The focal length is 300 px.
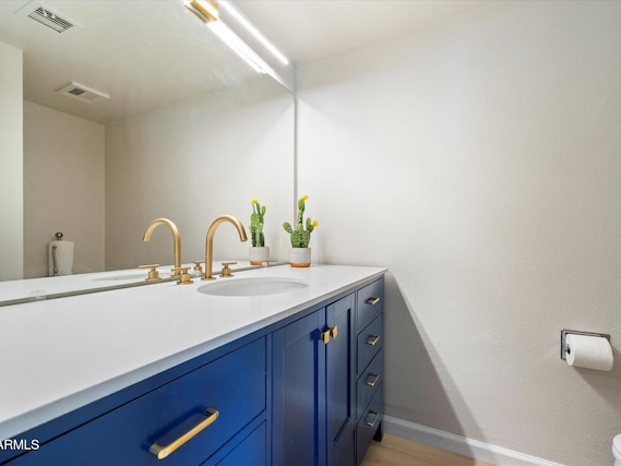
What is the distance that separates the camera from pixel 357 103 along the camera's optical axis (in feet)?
5.72

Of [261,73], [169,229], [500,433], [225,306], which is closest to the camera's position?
[225,306]

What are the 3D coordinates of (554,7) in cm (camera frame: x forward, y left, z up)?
(130, -107, 99)

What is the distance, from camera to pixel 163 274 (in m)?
1.17

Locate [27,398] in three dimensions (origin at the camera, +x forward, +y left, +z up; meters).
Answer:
(0.33, 0.32, -0.19)

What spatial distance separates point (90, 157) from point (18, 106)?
0.62 feet

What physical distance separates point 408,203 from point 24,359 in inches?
60.2

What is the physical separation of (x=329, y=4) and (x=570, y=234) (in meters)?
1.51

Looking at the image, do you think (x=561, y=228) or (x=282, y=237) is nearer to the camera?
(x=561, y=228)

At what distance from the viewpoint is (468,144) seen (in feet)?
4.78

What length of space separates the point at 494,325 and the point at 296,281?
0.96m

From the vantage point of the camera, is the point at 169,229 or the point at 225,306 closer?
the point at 225,306

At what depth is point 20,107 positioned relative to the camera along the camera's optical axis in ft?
2.51

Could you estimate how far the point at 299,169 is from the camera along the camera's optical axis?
1917 mm

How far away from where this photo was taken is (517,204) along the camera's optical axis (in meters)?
1.36

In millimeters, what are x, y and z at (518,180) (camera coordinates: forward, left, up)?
(1358, -950, 239)

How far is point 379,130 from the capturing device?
168 cm

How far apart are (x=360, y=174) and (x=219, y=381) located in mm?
1390

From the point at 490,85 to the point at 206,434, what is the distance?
5.69 ft

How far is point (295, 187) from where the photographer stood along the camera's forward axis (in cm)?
192

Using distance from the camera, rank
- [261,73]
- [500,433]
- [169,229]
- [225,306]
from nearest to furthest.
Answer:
1. [225,306]
2. [169,229]
3. [500,433]
4. [261,73]

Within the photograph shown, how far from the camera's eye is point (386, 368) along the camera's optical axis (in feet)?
5.42

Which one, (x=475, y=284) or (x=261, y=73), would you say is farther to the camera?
(x=261, y=73)
